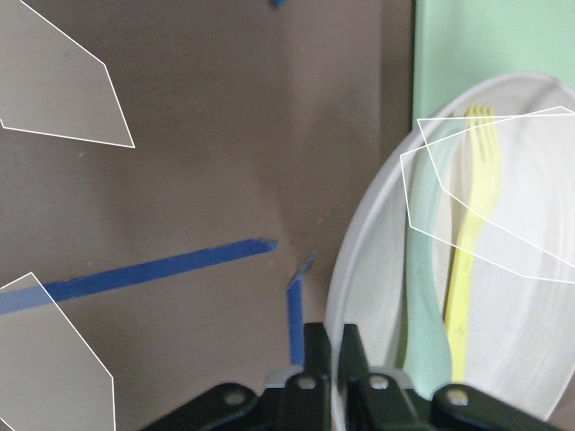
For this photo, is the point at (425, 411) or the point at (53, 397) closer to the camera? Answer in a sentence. Measured from the camera, the closer of the point at (425, 411) and the point at (53, 397) is the point at (425, 411).
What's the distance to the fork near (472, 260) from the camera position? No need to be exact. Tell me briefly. The depth of the fork near (472, 260) is 22 centimetres.
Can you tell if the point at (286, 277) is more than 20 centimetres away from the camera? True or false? True.
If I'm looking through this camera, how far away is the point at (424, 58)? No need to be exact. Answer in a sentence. The image puts the point at (424, 58) at a depth of 25 centimetres.
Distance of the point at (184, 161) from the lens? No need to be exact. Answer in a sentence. The range from the camera to the point at (184, 161) is 20 centimetres.
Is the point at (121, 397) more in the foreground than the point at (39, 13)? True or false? False.
